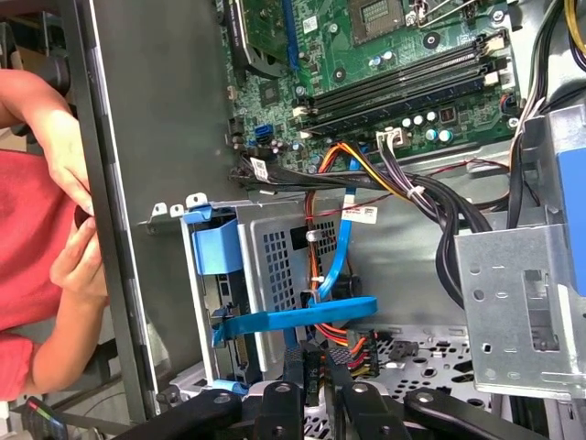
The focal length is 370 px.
Work out how far the spot at pixel 482,181 is from the camera's viewpoint. Use centimeters. ~26.9 cm.
How far is the spot at pixel 35,266 from me, looking through this camera, in centimeters? ~65.9 cm.
What distance is the spot at pixel 315,92 from the camera at, in centimeters? ~32.0 cm.
whether the spot at pixel 134,295 is farther from the viewer than the spot at pixel 61,255
True or false? False.
Which is the closer of the two, the spot at pixel 262,298 or the spot at pixel 408,292? The spot at pixel 262,298.
What is the Euclidean distance between the spot at pixel 408,292 and the spot at pixel 315,92, in centimeters? ~19.3 cm.
Work out how far the spot at pixel 35,266 is from the spot at pixel 482,181. Use centimeters. ~73.3 cm.
